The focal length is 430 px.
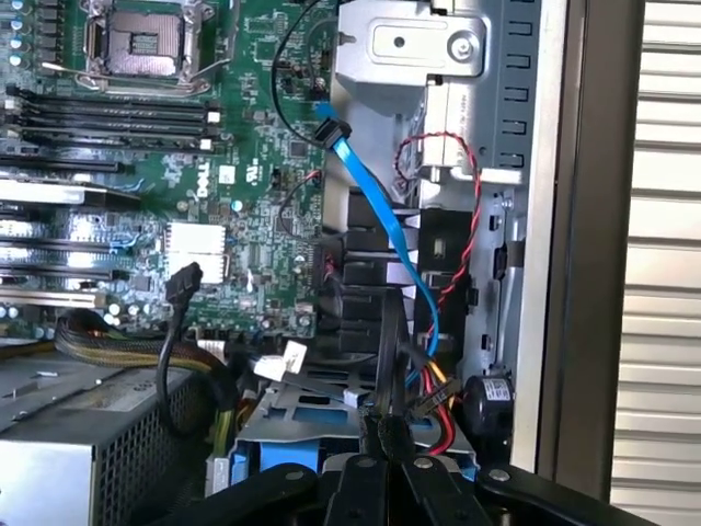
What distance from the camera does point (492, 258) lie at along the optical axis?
0.823 ft

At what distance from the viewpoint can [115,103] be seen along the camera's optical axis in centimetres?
32.5

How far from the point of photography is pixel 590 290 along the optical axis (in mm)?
182

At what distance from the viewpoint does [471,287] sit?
24.3 cm

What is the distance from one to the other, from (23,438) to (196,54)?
0.895ft

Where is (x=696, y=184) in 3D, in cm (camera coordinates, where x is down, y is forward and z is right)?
(-7.0, 35.5, 28.9)

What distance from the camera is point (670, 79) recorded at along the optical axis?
0.353 metres

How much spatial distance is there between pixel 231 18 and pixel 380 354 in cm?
28.9

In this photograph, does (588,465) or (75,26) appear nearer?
(588,465)

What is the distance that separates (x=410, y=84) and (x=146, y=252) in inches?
9.04

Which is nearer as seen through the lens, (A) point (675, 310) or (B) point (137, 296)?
(B) point (137, 296)

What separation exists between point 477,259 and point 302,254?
0.453 ft

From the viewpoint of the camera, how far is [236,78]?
330mm

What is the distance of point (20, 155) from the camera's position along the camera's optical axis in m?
0.328

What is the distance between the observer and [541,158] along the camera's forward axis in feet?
0.597

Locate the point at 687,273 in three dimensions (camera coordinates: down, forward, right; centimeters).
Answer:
(0.4, 35.7, 28.3)

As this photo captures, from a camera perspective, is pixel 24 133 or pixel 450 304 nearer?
pixel 450 304

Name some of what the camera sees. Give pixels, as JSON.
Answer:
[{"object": "blue data cable", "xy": [378, 208]}]
